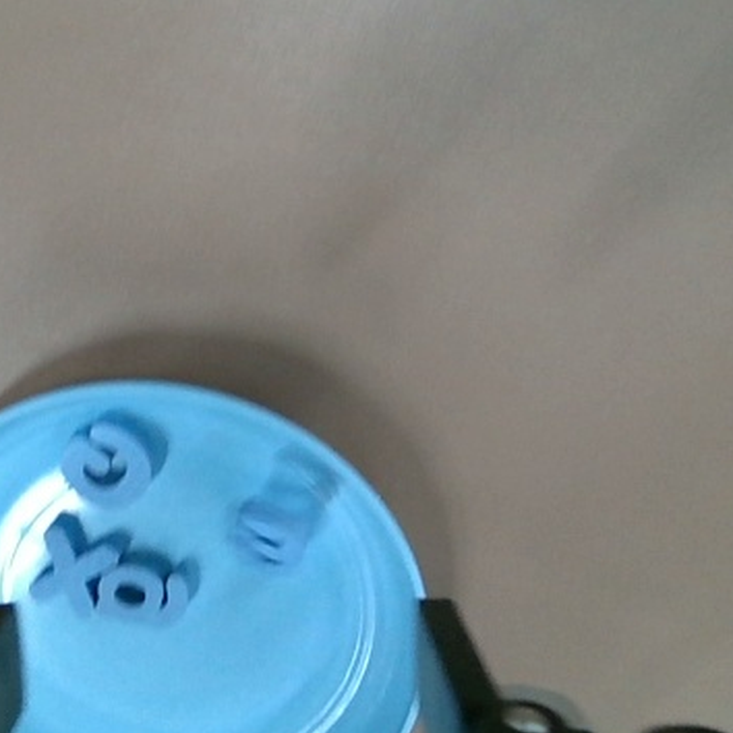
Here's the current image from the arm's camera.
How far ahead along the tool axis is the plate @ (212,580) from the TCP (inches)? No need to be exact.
5 inches
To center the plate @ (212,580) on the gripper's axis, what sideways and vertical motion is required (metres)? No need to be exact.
Left 0.01 metres / down 0.05 metres
